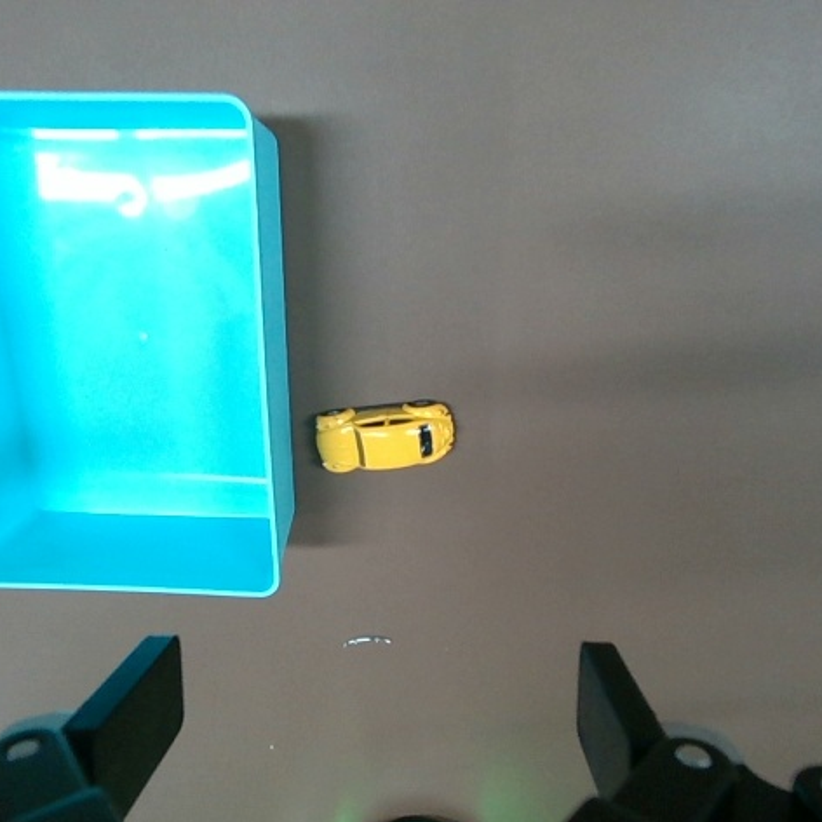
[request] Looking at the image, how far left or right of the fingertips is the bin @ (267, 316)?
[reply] left 8.8 cm
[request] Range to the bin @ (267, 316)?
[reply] 42.4 cm
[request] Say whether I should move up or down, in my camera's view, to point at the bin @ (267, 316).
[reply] up
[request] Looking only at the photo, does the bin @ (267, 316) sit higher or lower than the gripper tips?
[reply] higher
